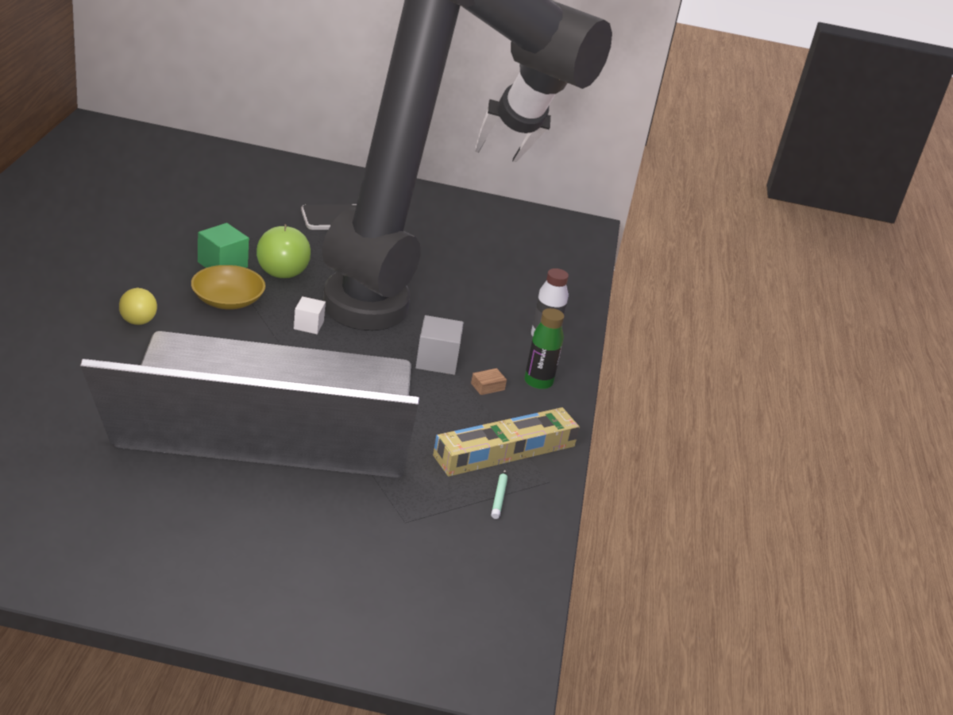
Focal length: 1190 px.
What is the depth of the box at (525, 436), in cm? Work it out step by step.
Actual size: about 19.7 cm
Edges: (435, 457), (578, 425)
Apparent size = sqrt((578 - 435)^2 + (457 - 425)^2) = 147 px
Distance = focal length * actual size / apparent size = 1190 * 19.7 / 147 = 159.5 cm
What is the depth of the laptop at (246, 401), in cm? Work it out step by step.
Actual size: about 35.4 cm
Edges: (88, 384), (415, 419)
Apparent size = sqrt((415 - 88)^2 + (419 - 384)^2) = 329 px
Distance = focal length * actual size / apparent size = 1190 * 35.4 / 329 = 128.0 cm
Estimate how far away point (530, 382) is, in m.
1.669
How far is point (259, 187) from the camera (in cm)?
203.3
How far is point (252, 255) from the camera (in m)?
1.848
